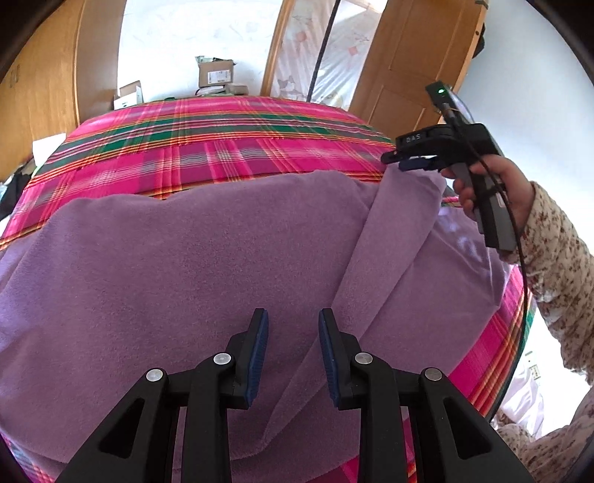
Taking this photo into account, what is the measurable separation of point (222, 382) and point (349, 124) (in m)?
0.603

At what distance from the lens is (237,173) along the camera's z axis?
242 mm

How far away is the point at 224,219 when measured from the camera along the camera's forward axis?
151mm

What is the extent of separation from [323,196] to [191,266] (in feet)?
0.404

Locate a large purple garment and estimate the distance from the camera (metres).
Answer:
[185, 267], 0.127 metres

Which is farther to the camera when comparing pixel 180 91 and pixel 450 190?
pixel 180 91

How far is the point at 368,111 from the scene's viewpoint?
1439 millimetres

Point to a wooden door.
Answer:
[416,63]

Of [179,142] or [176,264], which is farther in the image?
[179,142]

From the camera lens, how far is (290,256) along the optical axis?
153 mm

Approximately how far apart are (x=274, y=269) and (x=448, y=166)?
9.79 inches

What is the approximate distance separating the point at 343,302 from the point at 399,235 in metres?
0.097

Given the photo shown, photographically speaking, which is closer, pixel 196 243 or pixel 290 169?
pixel 196 243

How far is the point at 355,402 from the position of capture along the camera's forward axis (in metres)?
0.063

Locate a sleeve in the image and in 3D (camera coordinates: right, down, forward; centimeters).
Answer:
(393,237), at (8.7, -1.6, 19.1)

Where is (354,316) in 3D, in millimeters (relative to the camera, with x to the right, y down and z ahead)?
(37, 39, 139)

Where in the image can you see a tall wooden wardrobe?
[40,96]

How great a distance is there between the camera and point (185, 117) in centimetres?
33.9

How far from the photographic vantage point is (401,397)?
0.203 ft

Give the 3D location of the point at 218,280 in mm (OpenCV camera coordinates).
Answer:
(-46, 15, 130)

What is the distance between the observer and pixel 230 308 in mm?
124
